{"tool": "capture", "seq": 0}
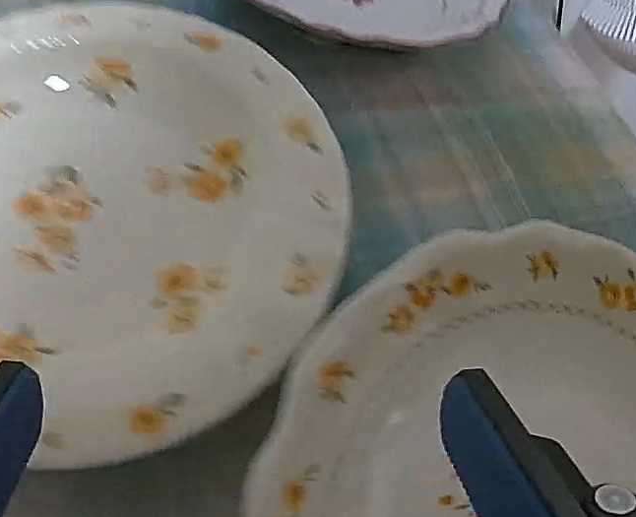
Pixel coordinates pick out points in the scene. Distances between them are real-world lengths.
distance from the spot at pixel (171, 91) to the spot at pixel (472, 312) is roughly 15.1 cm
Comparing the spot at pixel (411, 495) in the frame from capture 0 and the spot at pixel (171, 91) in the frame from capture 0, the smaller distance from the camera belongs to the spot at pixel (411, 495) in the frame from capture 0.
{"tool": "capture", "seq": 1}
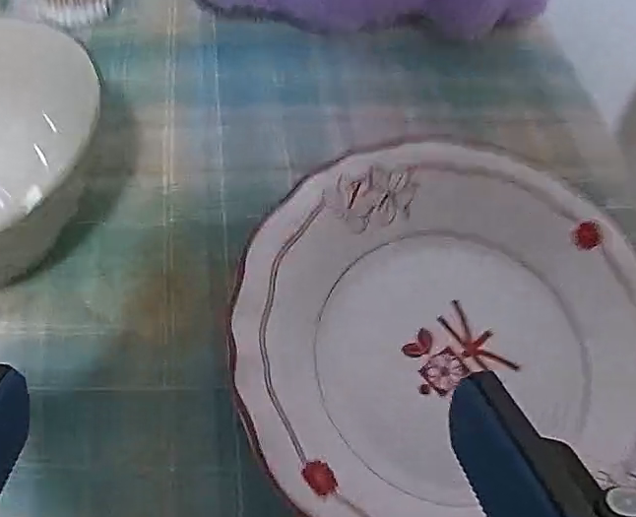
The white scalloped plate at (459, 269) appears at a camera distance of 24.9 cm.
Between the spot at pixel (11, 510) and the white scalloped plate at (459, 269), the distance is 19.6 cm.
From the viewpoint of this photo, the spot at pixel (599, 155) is 30.9 cm away.
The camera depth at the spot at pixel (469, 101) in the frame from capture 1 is 31.7 cm.
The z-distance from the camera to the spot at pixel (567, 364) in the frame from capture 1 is 23.2 cm.
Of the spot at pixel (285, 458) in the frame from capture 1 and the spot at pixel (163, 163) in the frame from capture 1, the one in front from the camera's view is the spot at pixel (285, 458) in the frame from capture 1.
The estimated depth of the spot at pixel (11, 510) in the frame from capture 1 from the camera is 17.8 cm.
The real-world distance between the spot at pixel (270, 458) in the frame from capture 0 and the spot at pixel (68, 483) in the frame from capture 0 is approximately 7.1 cm.
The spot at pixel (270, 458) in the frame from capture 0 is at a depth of 15.8 cm.
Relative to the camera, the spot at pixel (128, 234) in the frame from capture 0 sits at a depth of 22.0 cm.
